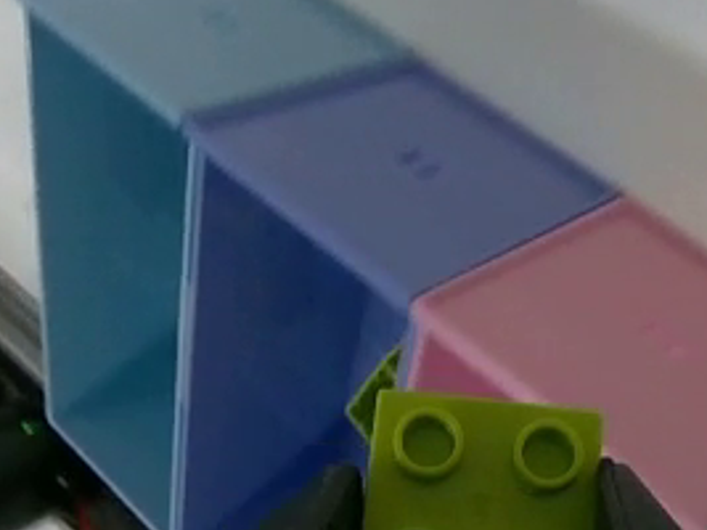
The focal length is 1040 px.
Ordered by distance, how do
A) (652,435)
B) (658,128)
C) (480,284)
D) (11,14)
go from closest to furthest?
(652,435) → (480,284) → (658,128) → (11,14)

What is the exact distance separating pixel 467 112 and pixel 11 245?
1.113 feet

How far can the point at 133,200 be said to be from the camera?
0.357 meters

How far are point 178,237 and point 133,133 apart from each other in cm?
5.1

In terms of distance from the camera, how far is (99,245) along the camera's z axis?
356 mm

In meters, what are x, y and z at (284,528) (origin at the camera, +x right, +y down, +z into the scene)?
(-0.008, 0.029, 0.116)

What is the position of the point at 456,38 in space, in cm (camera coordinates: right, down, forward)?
(2.8, -5.9, 27.8)

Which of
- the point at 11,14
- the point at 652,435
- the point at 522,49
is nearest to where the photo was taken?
the point at 652,435

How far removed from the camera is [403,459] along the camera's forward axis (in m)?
0.134

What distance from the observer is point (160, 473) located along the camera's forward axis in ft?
1.210

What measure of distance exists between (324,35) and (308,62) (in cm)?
1.9

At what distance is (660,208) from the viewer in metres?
0.246

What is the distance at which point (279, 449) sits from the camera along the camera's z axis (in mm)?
355

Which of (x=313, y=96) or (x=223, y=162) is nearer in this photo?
(x=223, y=162)

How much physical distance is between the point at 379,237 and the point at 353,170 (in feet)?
0.085

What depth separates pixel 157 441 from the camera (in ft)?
1.245

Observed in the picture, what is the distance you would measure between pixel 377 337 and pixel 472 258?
0.123 m

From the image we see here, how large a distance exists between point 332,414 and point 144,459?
0.067 meters

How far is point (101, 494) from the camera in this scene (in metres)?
0.557

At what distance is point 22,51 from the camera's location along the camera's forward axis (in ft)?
1.523

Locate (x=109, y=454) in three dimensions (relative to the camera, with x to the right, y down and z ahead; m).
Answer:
(-0.084, 0.066, 0.373)

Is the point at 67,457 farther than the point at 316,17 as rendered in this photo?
Yes

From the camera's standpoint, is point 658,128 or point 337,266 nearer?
point 658,128
